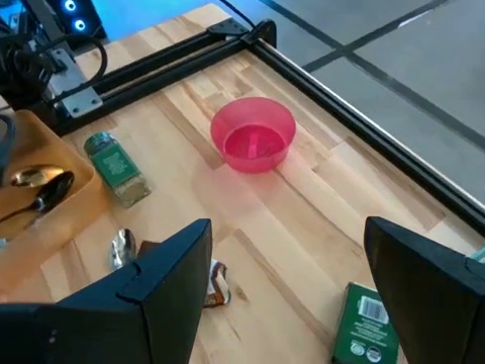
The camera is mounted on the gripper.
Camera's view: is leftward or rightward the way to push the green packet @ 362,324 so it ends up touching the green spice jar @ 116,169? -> leftward
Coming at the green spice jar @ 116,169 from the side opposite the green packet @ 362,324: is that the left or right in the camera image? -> left
